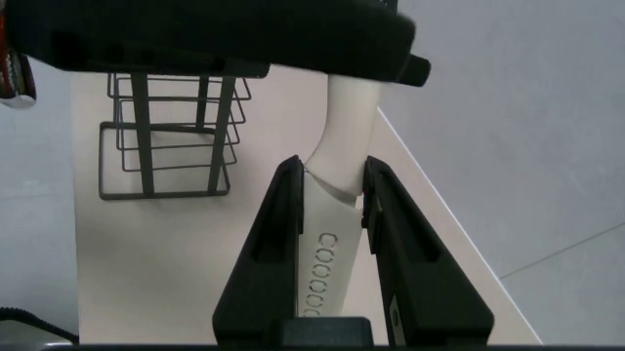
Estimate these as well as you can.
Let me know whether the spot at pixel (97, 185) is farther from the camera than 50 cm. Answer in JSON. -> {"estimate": false}
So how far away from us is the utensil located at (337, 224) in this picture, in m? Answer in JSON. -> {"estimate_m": 0.12}
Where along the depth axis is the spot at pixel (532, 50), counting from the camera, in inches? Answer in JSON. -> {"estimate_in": 18}
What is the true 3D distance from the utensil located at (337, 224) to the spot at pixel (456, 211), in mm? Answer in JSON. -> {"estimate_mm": 496}
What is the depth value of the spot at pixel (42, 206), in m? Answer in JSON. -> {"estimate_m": 0.96}
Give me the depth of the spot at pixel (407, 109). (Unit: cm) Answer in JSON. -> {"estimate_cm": 65}
